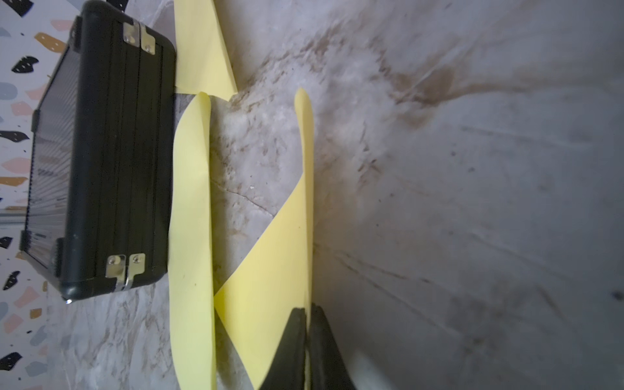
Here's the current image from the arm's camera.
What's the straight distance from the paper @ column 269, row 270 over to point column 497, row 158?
10.8 centimetres.

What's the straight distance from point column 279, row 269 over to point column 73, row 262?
14.1 centimetres.

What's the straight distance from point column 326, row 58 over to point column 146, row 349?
27.4 centimetres.

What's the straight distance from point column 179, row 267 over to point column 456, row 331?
18.1 centimetres.

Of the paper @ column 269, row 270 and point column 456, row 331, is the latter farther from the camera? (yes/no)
No.

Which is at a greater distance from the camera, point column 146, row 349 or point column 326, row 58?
Point column 146, row 349.

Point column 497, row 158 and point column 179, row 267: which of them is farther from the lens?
Point column 179, row 267.

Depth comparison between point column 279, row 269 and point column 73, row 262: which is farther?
Point column 73, row 262.

